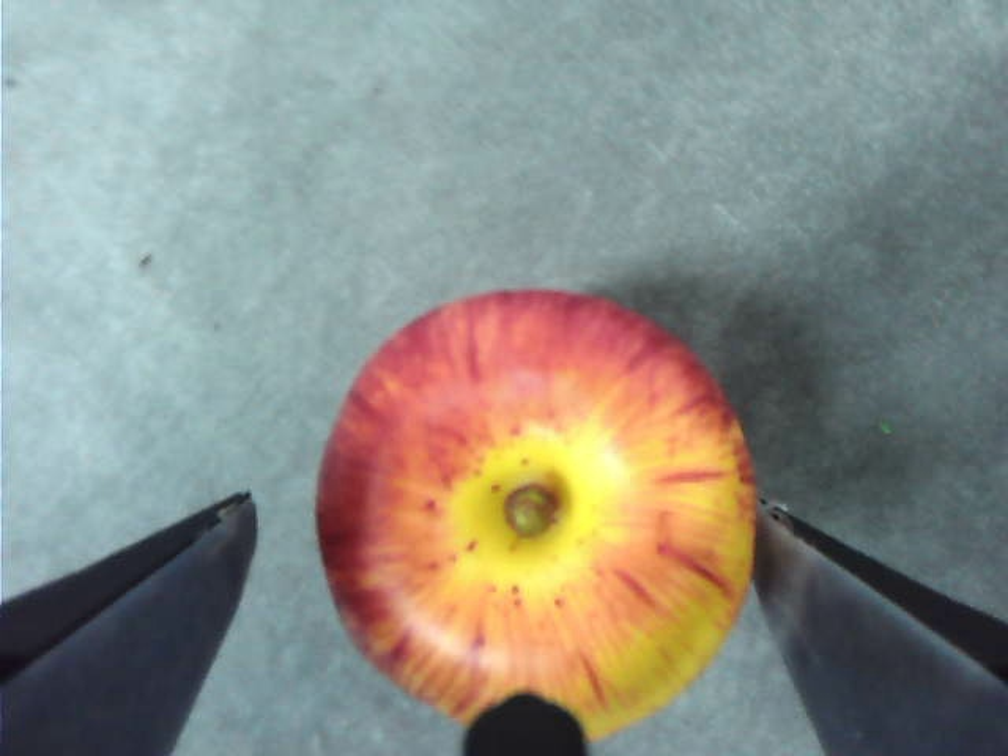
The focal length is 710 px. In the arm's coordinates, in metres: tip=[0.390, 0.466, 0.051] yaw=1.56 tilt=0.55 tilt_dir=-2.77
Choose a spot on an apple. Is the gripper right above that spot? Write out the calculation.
Apple: at (537, 504)
Spot straight below the gripper: (515, 513)
Error right in the picture ≈ 0.011 m
Error up in the picture ≈ 0.003 m
Picture right, in the arm's axes = (cos(yaw), sin(yaw)) = (cos(1.56), sin(1.56)) = (0.011, 1.000)
Picture up, in the arm's axes = (-sin(yaw), cos(yaw)) = (-1.000, 0.011)
Move = error right · picture right + error up · picture up = 0.011 · (0.011, 1.000) + 0.003 · (-1.000, 0.011) = (-0.003, 0.011) m
Goal = tip + move = (0.390, 0.466) + (-0.003, 0.011) = (0.387, 0.477) m
Distance to move = √((-0.003)² + 0.011²) = 0.011 m
Lined up (within 0.02 m)? 0.011 < 0.02, so yes
